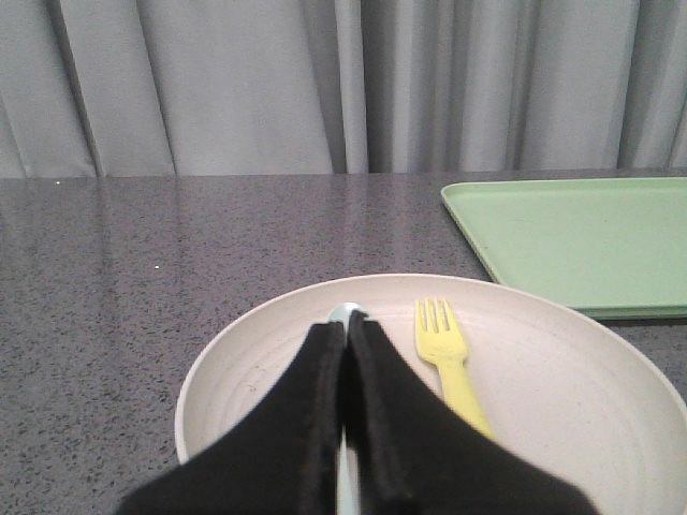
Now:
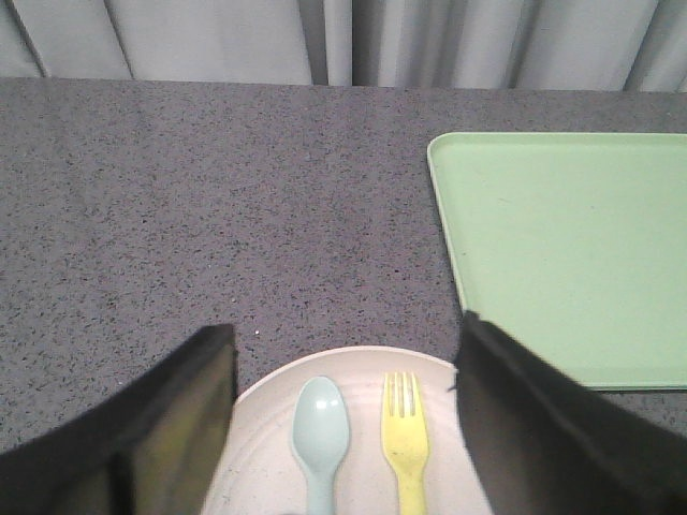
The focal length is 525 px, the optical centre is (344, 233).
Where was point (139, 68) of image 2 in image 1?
[182, 165]
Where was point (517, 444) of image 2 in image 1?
on the gripper
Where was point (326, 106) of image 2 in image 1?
[347, 183]
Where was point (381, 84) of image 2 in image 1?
[395, 171]
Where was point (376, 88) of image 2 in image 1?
[390, 174]
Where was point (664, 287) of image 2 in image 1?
out of view
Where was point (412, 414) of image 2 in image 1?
[447, 329]
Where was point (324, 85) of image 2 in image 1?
[344, 173]
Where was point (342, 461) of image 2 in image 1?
hidden
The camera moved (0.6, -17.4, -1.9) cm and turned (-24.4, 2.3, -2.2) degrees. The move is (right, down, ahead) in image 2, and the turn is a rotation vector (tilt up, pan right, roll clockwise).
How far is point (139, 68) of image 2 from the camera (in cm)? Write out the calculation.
Same point in image 1: (182, 165)
Lens distortion: small
Without the rotation = (182, 165) rotated by (24.4, -2.3, 2.2) degrees = (136, -104)
Shift in y = -104 - 68 = -172 px
Pixels from centre = -104 - 233 = -337 px
Depth = (focal length × move down - pixels from centre × move ahead) / shift = (525 × (-17.4) - (-337) × (-1.9)) / (-172) = (-9135 - 640.3) / (-172) = -9775.3 / (-172) = 56.8 cm
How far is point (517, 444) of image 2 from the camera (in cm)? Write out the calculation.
Same point in image 1: it moves with the camera, so can't triangulate
Depth ≈ 8.6 cm
